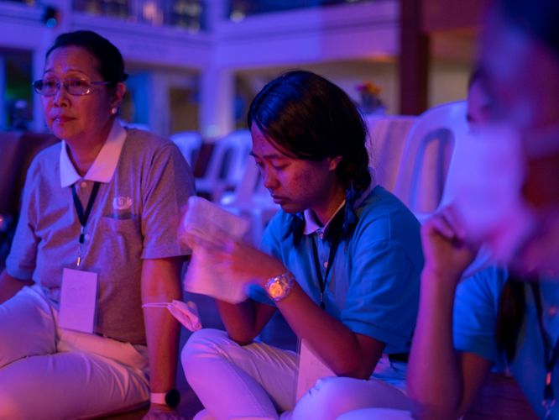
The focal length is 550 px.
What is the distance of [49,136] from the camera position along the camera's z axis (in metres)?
2.94

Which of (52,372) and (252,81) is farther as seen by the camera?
(252,81)

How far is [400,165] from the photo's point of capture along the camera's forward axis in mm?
2613

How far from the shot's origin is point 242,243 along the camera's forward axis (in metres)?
1.06

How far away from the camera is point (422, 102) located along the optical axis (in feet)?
23.4

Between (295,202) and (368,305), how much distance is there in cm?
25

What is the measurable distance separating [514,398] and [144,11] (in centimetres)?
1094

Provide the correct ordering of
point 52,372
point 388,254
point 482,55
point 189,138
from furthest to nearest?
point 189,138
point 52,372
point 388,254
point 482,55

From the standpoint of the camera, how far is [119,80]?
1602mm

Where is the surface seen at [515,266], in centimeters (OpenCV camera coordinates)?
(33, 8, 77)

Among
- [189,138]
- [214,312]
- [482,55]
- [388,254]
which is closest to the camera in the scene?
[482,55]

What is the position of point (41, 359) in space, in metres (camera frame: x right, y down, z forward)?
(-0.62, 0.39, 1.43)

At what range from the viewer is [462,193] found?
0.71m

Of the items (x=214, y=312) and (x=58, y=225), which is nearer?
(x=58, y=225)

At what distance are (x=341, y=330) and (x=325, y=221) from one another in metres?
0.28

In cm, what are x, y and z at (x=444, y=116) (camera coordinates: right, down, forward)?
(76, -43, 254)

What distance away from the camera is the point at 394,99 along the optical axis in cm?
1160

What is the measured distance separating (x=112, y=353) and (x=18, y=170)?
1.74 metres

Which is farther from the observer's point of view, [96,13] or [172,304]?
[96,13]

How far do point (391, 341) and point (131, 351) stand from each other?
831 mm

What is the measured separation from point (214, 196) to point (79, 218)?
4.08 metres

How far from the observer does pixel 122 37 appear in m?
10.4

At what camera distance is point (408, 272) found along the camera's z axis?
1086 mm
